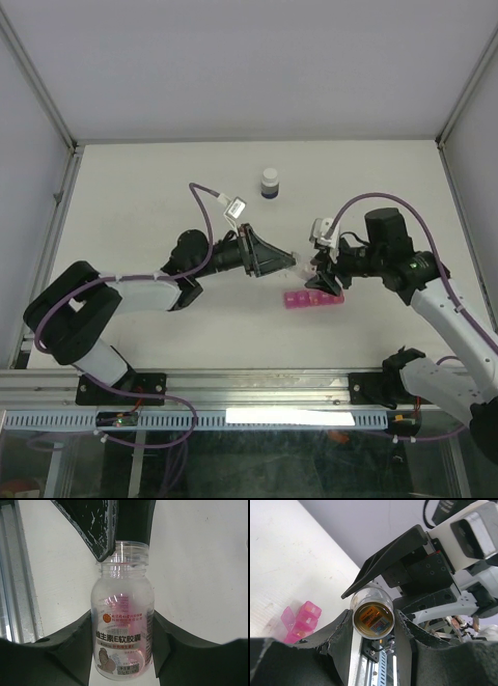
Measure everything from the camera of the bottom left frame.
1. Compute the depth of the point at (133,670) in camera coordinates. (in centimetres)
11.4 cm
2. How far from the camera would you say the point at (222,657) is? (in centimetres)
4.2 cm
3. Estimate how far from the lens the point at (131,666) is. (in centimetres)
11.3 cm
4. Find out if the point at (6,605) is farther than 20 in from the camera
no
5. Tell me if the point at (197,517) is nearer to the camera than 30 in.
yes
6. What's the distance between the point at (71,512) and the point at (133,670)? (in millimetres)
118 mm
